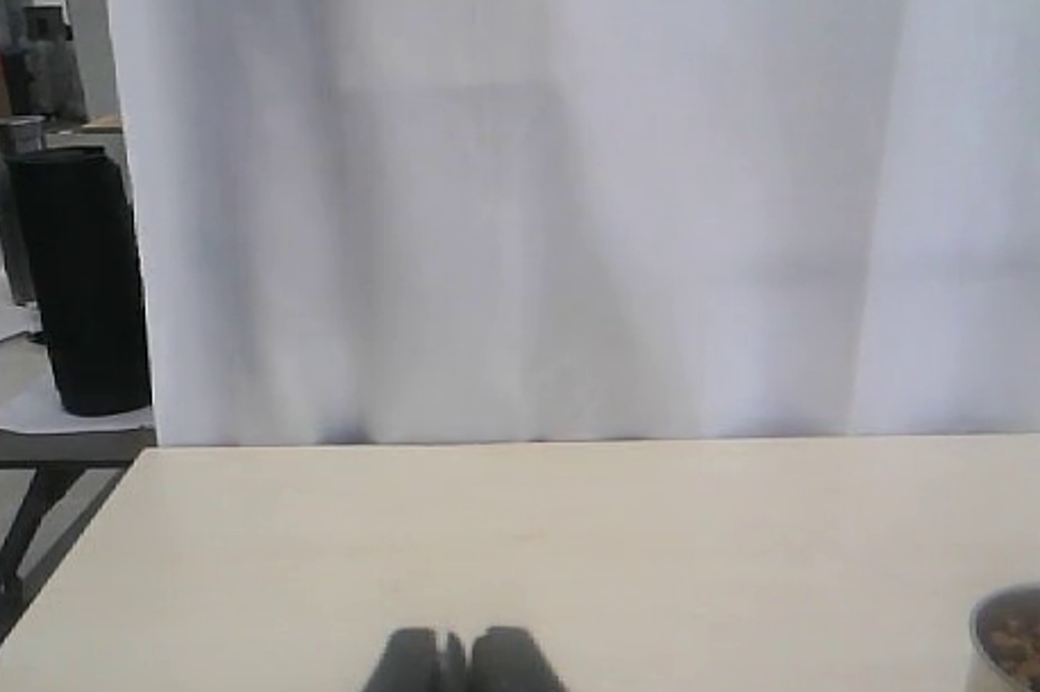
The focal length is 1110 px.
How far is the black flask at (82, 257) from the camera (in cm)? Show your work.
Actual size ~ 18.5 cm
Edges: (60, 147), (115, 414)
Size in the image = sqrt((115 - 60)**2 + (414 - 147)**2) = 273 px
Distance from the camera = focal length * actual size / size in the image = 1110 * 18.5 / 273 = 75.2 cm
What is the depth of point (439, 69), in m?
0.609
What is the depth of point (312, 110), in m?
0.621
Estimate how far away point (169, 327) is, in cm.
68.1
